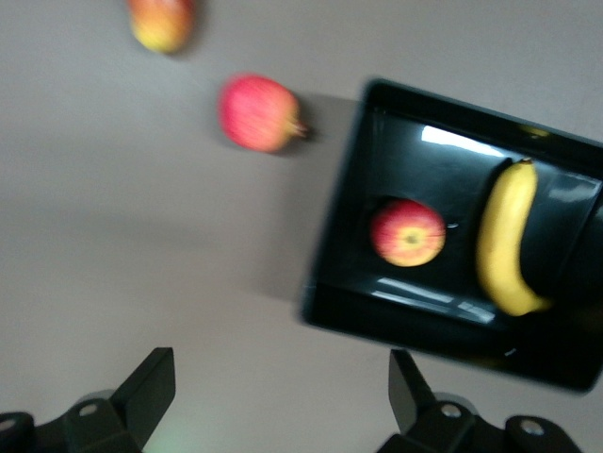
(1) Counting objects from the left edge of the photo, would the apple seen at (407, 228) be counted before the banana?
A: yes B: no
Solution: A
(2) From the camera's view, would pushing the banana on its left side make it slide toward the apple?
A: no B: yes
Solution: A
